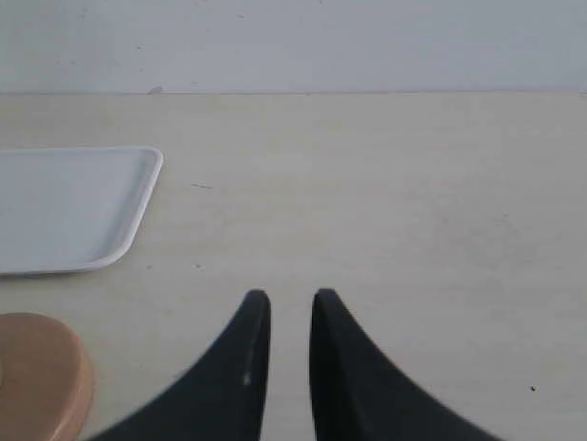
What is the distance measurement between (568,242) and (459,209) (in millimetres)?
91

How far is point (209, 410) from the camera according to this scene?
0.07 metres

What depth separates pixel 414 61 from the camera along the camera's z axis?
623 mm

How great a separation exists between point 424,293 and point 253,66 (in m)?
0.42

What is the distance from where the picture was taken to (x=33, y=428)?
262 mm

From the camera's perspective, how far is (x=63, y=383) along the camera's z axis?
284 mm

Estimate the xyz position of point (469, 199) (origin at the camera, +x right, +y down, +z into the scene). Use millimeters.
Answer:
(169, -20, 448)

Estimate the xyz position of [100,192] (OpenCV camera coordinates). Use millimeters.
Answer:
(-192, -28, 470)

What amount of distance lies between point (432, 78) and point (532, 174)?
22.2 cm

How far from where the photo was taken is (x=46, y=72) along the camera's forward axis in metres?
0.66

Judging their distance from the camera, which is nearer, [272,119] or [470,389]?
[470,389]

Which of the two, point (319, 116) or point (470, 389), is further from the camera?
point (319, 116)

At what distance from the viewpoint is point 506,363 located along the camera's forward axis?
30.7cm

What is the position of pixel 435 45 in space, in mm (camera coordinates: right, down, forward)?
(187, -231, 608)

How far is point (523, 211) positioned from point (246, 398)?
0.42 metres

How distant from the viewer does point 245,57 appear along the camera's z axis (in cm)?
62.9

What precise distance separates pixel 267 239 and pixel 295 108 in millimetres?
273

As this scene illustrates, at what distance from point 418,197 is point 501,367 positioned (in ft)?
0.62

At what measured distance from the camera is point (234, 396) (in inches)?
2.83

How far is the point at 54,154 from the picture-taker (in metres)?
0.53

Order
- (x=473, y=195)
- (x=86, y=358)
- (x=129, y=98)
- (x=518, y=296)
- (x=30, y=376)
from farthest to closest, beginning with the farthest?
(x=129, y=98) > (x=473, y=195) > (x=518, y=296) > (x=86, y=358) > (x=30, y=376)

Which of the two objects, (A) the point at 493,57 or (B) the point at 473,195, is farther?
(A) the point at 493,57

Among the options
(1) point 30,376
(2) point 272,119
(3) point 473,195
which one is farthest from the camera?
(2) point 272,119
